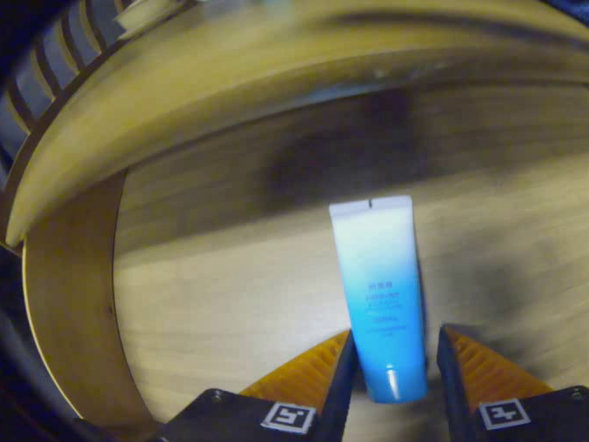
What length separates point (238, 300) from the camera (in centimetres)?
17.2

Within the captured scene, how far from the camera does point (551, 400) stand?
1.61 inches

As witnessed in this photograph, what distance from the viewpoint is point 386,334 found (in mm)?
116

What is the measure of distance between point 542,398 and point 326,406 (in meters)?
0.07

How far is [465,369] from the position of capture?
0.273 feet

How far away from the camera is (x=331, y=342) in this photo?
0.13 meters

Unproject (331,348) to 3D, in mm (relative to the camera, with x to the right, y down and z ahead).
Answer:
(13, 69, 123)

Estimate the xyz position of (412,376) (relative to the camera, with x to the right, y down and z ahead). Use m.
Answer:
(0.049, 0.086, 0.109)

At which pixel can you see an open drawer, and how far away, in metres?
[227, 277], 0.179 metres

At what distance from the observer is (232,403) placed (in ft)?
0.24

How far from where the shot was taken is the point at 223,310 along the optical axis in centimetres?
17.4

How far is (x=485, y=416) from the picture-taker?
48 mm

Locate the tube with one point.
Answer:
[379,294]

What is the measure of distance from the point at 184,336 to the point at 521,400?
0.20 meters
